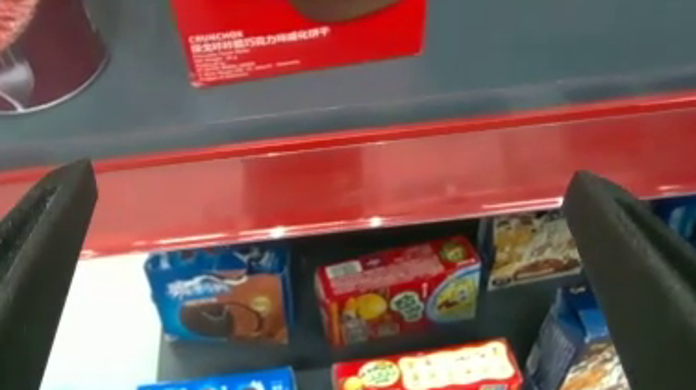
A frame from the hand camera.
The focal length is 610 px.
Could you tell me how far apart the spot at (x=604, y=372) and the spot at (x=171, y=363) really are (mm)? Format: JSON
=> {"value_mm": 395}
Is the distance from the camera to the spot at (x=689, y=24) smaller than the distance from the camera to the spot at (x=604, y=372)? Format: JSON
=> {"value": true}
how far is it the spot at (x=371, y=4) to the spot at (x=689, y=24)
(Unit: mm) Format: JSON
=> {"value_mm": 131}
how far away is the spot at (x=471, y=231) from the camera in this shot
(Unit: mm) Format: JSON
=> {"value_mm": 610}
